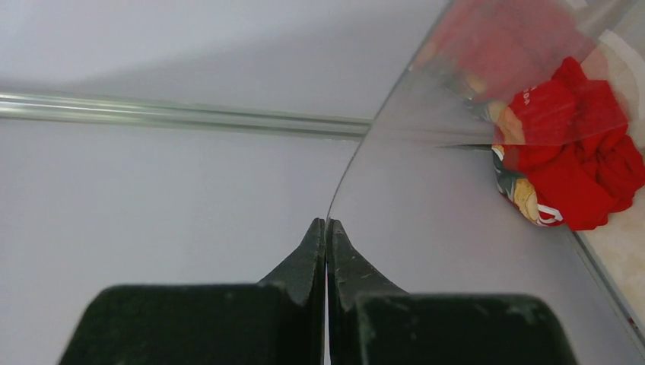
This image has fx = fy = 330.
Operator: Determine whether the point at (469, 108) is positioned farther from the camera than the point at (263, 326).
Robot: yes
Operator: How much farther from the camera is the point at (417, 49) than the point at (427, 306), in centimetres?
Robot: 47.9 centimeters
Operator: Give the depth of the point at (554, 270) relative to the camera. (Unit: centimetres)
Robot: 51.8 centimeters
